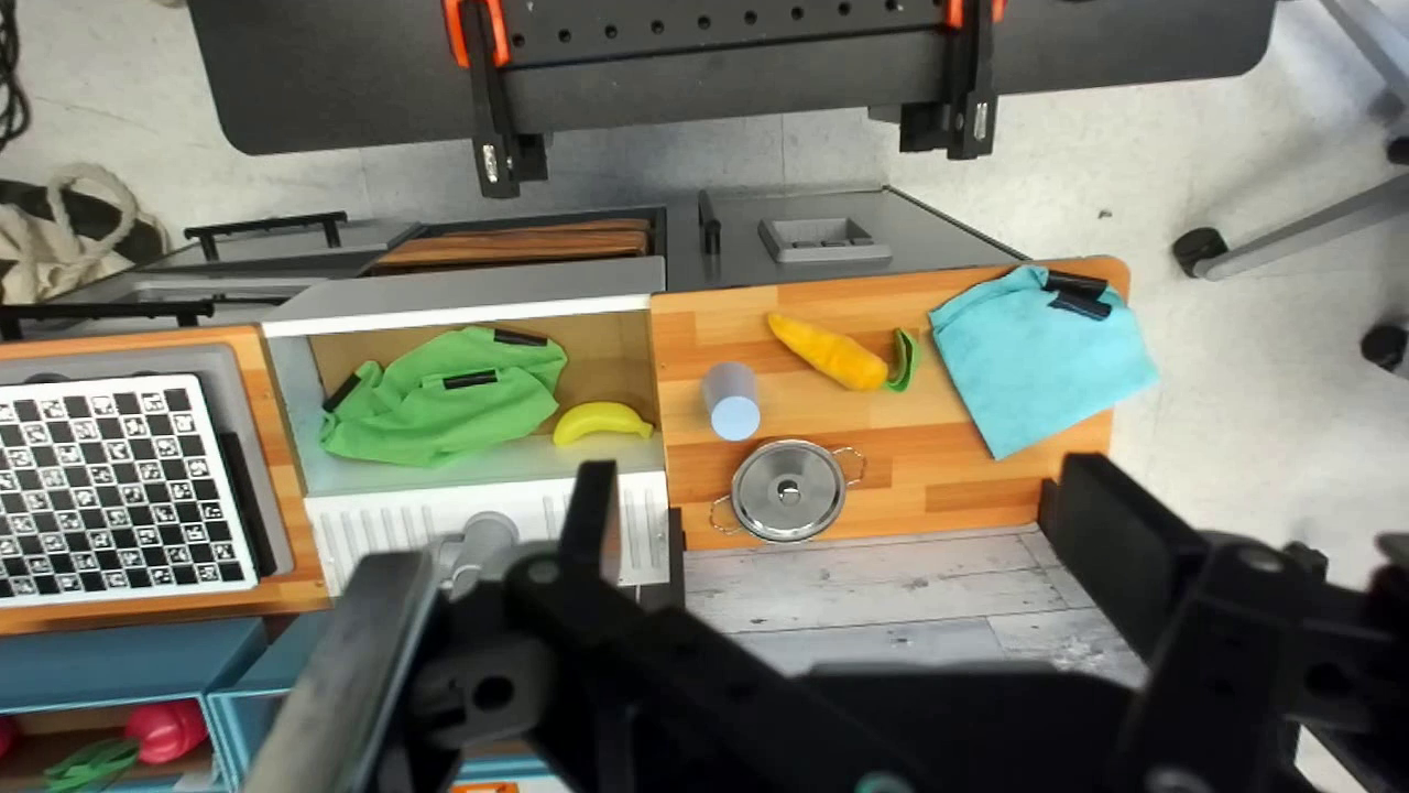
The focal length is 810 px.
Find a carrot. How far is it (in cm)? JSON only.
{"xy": [831, 352], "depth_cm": 65.9}
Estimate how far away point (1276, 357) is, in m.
1.309
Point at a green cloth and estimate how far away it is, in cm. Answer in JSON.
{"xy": [446, 402], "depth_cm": 77.2}
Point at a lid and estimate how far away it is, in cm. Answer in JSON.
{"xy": [812, 493], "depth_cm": 70.9}
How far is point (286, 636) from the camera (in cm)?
73.0
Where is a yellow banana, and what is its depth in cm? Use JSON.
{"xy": [602, 422], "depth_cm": 80.5}
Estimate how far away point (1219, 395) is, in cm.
133.2
